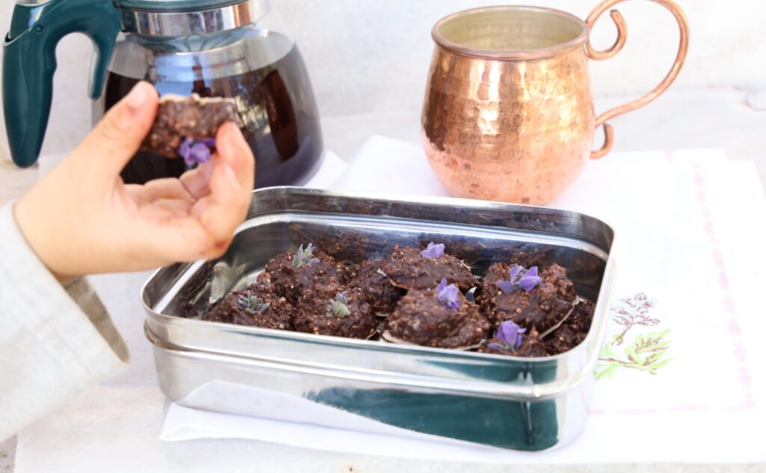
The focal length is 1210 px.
distance from the shiny metal tin near (363, 364) to the chocolate no-bake cookie near (527, 295) (centimetres)? Roughly is fine. Return JSON.
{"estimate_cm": 8}
What is the true 3D distance from pixel (261, 126) to pixel (746, 331) (centimetres)? Roughly is fine. Return JSON.
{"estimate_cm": 24}
What's the distance from my viewpoint to the shiny metal tin near (363, 364) (centimetres)? Roughly is fine. Return JSON.
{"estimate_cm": 45}
What's the distance between pixel (333, 243) and pixel (528, 195) (centimetres)? Roughly is fine. Return JSON.
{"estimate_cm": 10}
Could you estimate how far the chocolate no-bake cookie near (527, 295) is from the camera (centimetres)? Roughly is fine. Return JSON.
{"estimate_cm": 49}
How much distance separates the camera from pixel (746, 331) (centimetres)? Roughly is fine. Return JSON.
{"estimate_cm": 52}
